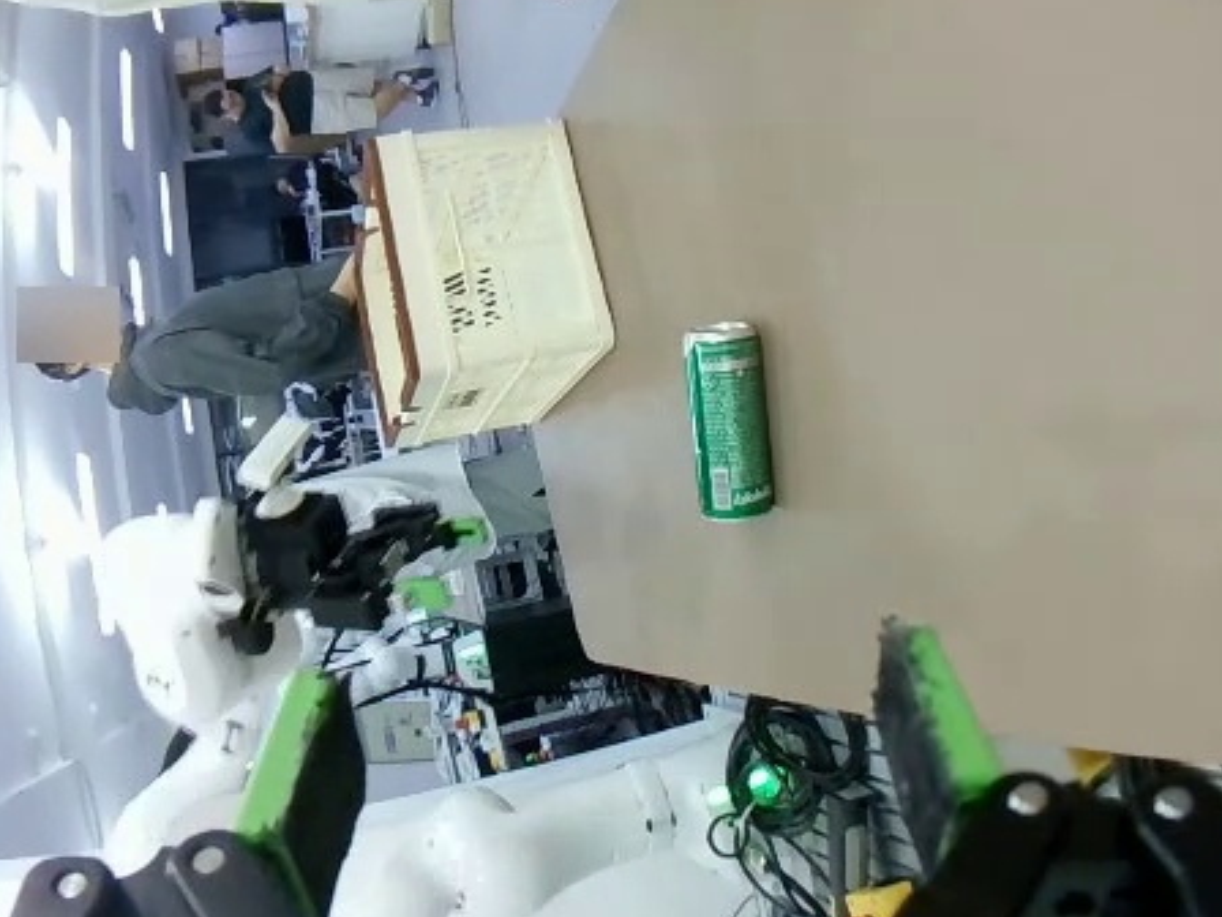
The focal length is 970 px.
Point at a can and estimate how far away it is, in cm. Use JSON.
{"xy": [724, 353], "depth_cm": 66.8}
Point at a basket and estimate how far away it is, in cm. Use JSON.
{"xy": [486, 323], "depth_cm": 91.5}
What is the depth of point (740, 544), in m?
0.76
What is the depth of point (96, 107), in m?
4.93
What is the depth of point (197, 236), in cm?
529.1
